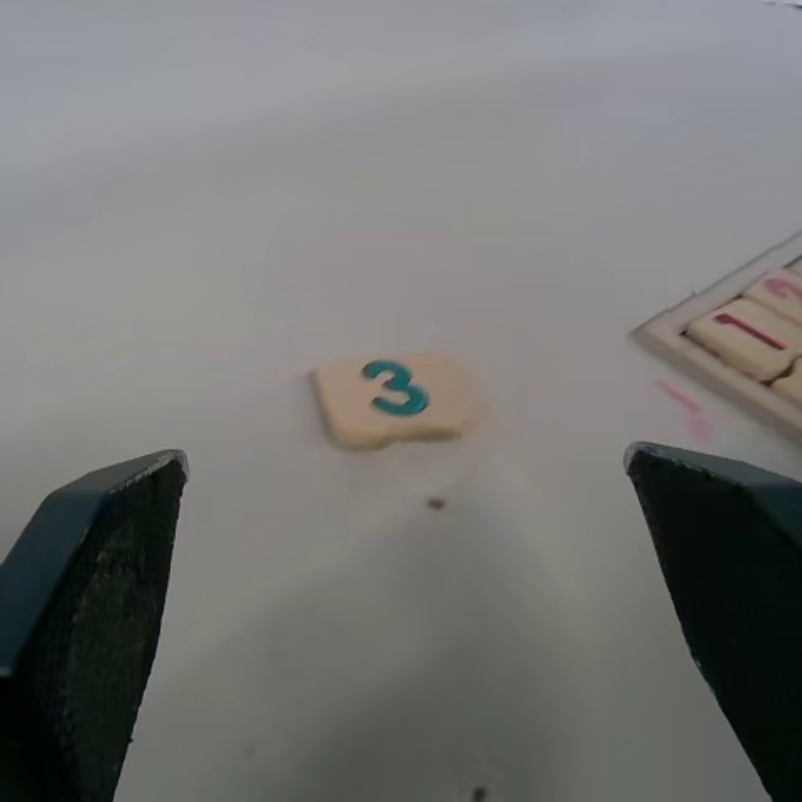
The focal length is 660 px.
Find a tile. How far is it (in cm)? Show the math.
Location: (383, 400)
Opposite edges: (321, 408), (469, 388)
Apparent size = sqrt((469 - 321)^2 + (408 - 388)^2) = 149 px
Actual size: about 3.9 cm
Distance = focal length * actual size / apparent size = 660 * 3.9 / 149 = 17.3 cm
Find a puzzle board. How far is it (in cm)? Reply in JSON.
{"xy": [784, 335], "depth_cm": 20.3}
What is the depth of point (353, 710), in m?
0.107
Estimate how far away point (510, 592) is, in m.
0.128
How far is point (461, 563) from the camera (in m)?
0.132
